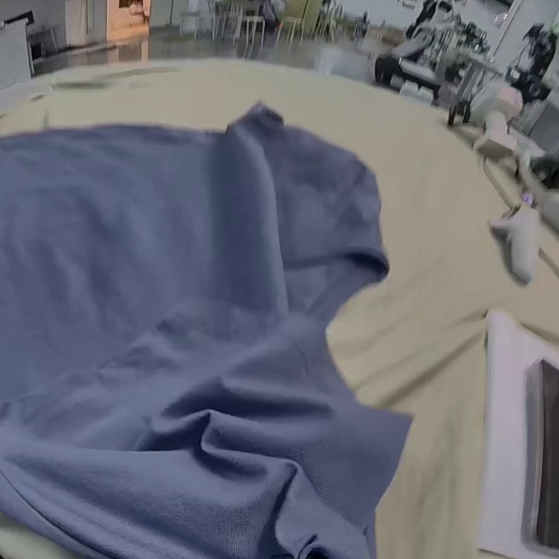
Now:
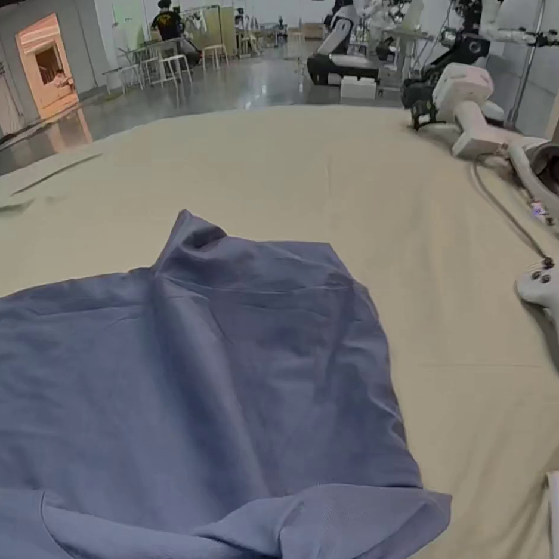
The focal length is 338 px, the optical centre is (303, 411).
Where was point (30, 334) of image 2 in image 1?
[111, 146]
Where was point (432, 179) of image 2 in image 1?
[447, 153]
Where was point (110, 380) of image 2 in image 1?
[177, 174]
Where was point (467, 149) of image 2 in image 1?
[484, 146]
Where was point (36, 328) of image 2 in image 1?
[118, 144]
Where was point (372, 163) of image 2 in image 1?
[404, 130]
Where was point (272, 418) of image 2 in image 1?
[292, 212]
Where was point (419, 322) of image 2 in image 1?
[407, 207]
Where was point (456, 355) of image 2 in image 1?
[429, 230]
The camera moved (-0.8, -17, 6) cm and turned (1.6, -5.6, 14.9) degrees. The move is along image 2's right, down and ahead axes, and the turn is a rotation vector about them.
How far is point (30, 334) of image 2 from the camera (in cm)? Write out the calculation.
In image 1: (111, 146)
Lens distortion: too large to triangulate
Estimated depth ≈ 25.8 cm
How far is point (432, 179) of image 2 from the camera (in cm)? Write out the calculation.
In image 1: (447, 153)
Lens distortion: too large to triangulate
Estimated depth ≈ 37.9 cm
